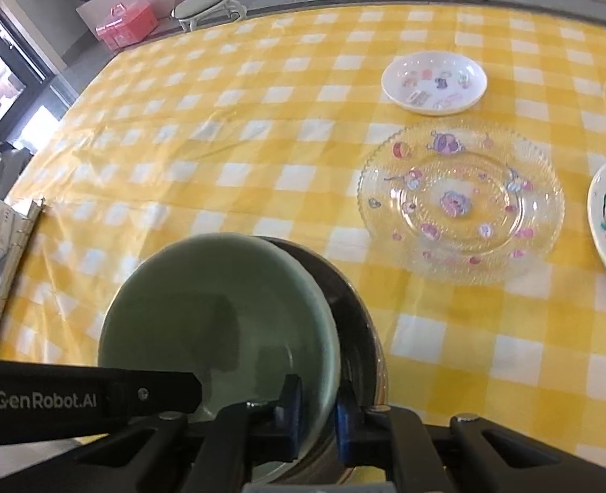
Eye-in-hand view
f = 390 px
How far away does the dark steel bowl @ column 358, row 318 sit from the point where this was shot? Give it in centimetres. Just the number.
13.7
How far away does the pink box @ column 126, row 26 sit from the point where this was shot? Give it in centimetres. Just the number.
164.8
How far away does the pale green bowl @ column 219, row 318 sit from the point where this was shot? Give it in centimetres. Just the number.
15.7
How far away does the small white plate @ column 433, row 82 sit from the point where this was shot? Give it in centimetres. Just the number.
33.8
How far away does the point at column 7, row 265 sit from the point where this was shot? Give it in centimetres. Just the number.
38.3
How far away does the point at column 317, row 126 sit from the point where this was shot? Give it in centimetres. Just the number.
35.1
